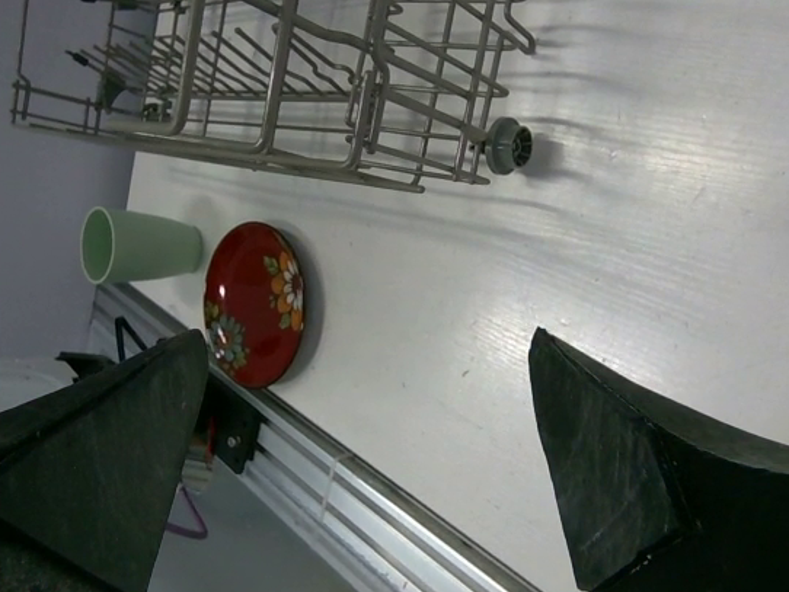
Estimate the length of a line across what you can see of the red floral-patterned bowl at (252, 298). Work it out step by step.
Real size ≈ 15.7 cm
Edges: (254, 223), (254, 387)
Size in the image = 387 - 223 = 164 px
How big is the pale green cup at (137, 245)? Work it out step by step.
Real size ≈ 12.0 cm
Edges: (82, 245), (201, 245)
Size in the image = 201 - 82 = 119 px
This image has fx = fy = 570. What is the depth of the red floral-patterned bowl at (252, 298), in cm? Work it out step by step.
Depth = focal length × real size / size in the image = 570 × 15.7 / 164 = 54.6 cm
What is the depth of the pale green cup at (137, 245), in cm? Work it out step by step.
Depth = focal length × real size / size in the image = 570 × 12.0 / 119 = 57.5 cm
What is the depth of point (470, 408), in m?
0.407
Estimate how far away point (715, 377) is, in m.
0.306
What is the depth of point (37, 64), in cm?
66.4
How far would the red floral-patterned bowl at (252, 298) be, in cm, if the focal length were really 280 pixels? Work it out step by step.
Depth = focal length × real size / size in the image = 280 × 15.7 / 164 = 26.8 cm
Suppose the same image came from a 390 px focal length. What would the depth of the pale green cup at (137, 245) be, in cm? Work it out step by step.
Depth = focal length × real size / size in the image = 390 × 12.0 / 119 = 39.3 cm
